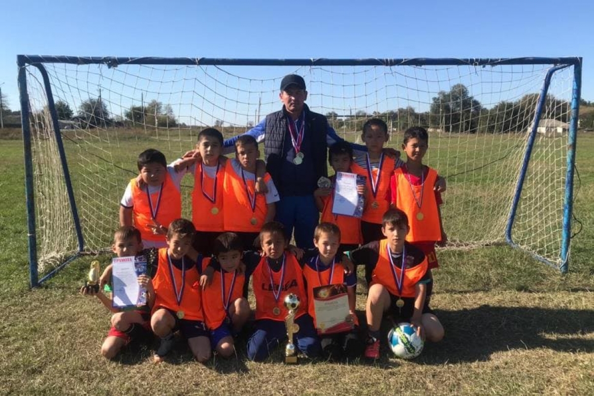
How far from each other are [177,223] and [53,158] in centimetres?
307

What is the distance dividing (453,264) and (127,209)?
12.8 feet

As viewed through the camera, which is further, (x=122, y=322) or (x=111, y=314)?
(x=111, y=314)

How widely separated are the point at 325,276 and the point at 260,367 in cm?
87

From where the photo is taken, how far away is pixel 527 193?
23.9ft

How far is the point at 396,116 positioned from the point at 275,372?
167 inches

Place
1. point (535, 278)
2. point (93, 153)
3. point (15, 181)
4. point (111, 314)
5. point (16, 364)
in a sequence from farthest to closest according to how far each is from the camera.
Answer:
1. point (15, 181)
2. point (93, 153)
3. point (535, 278)
4. point (111, 314)
5. point (16, 364)

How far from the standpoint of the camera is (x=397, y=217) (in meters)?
3.42

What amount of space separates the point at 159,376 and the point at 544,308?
3645 millimetres

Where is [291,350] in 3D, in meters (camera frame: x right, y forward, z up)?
(-0.04, 3.23, -1.17)

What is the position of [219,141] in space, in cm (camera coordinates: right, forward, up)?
(-71, 382, 51)

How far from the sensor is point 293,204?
393 cm

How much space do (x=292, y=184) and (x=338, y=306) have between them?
118 centimetres

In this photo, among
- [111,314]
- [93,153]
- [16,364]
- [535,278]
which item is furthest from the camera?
[93,153]

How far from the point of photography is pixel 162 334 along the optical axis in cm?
332

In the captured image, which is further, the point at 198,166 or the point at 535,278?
the point at 535,278

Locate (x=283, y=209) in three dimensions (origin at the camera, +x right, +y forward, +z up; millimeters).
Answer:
(-126, 3949, -112)

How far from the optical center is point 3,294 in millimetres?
4449

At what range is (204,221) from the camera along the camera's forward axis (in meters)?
3.85

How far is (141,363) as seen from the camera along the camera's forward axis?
326 centimetres

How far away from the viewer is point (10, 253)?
18.6 feet

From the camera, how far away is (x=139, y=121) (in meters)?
5.52
